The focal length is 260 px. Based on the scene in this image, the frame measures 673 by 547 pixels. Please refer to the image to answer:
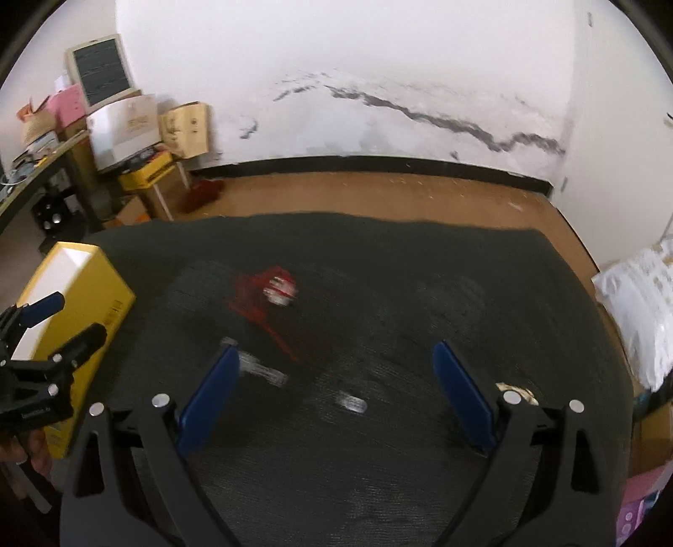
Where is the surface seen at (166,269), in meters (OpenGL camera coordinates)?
(-0.273, 0.010, -0.343)

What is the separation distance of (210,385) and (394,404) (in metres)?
0.175

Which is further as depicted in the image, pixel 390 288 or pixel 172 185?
pixel 172 185

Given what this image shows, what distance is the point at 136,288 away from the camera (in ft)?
1.043

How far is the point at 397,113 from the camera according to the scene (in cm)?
118.1

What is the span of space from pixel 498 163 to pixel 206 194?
5.889 feet

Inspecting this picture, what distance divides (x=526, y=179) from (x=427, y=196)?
0.789 metres

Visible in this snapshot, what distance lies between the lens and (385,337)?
9.94 inches

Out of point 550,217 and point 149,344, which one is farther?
point 550,217

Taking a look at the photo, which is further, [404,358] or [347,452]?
[404,358]

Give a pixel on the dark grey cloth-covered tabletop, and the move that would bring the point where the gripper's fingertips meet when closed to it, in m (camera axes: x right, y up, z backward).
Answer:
(378, 442), offset (0.033, -0.105, -0.054)

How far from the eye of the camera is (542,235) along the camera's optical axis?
353 millimetres

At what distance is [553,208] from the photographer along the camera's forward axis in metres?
1.191

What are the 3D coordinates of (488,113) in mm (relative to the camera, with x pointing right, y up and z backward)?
(846, 912, -1055)

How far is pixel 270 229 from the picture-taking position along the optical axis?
0.386 meters

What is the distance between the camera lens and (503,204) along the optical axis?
1.206 metres

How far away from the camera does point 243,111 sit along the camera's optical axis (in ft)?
4.026

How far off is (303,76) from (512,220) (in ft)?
4.425
